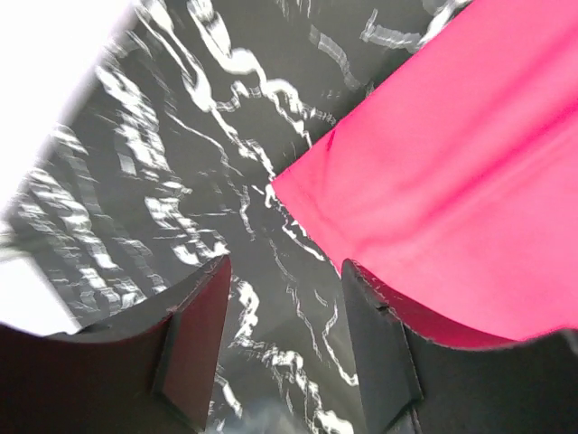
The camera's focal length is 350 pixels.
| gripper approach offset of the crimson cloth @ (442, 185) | 3.6 inches |
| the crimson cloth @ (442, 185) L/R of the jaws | right |
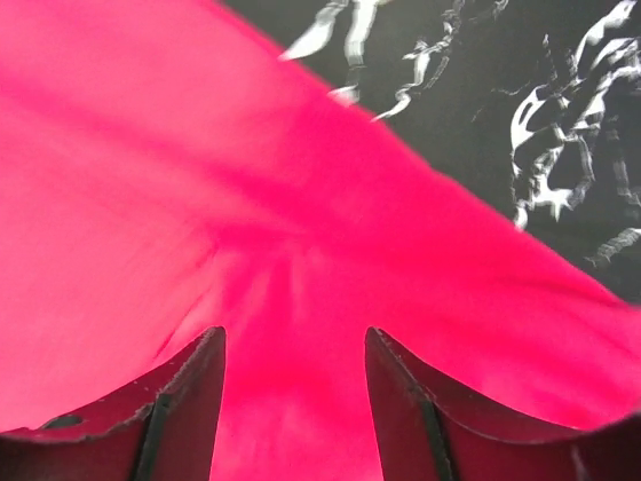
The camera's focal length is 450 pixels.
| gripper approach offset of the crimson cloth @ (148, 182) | 3.0 inches |
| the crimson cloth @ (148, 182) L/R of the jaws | left |
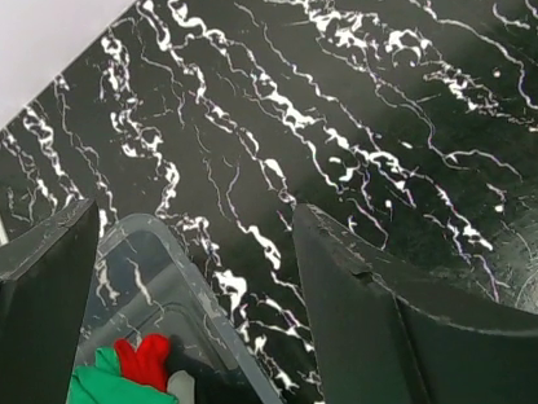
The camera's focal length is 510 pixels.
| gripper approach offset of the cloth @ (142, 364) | 2.8 inches |
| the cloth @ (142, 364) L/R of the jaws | left |
